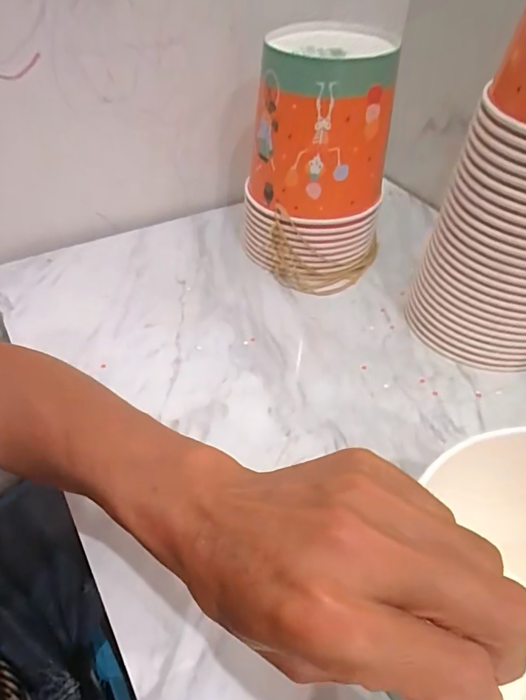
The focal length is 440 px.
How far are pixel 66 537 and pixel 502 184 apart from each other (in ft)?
1.79

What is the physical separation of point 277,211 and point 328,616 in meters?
0.47

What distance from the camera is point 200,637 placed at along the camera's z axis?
0.856ft

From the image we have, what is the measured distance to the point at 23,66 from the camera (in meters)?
0.52

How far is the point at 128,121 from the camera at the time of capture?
1.963 ft

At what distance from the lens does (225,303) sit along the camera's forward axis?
0.53 metres

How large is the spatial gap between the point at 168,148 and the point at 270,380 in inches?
13.93

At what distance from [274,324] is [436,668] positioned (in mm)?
406

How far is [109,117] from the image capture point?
590mm

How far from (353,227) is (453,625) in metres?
0.47

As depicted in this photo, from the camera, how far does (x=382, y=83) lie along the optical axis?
47.7 cm

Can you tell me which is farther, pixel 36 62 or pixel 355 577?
pixel 36 62

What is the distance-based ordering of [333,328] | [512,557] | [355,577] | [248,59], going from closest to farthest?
[355,577] → [512,557] → [333,328] → [248,59]

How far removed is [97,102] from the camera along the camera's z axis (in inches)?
22.80

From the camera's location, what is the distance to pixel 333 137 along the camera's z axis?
1.586 feet

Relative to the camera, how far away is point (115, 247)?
0.61 metres

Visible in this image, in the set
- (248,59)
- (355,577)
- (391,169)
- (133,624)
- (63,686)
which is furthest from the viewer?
(391,169)

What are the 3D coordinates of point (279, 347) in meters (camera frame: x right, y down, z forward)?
(0.015, 0.007, 0.479)

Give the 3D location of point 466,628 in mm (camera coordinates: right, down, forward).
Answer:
(60, 83, 119)

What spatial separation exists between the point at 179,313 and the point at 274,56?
9.65 inches

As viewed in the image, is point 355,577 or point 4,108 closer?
point 355,577

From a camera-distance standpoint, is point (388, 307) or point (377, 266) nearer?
point (388, 307)

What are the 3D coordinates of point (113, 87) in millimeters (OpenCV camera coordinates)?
(-173, -280, 578)
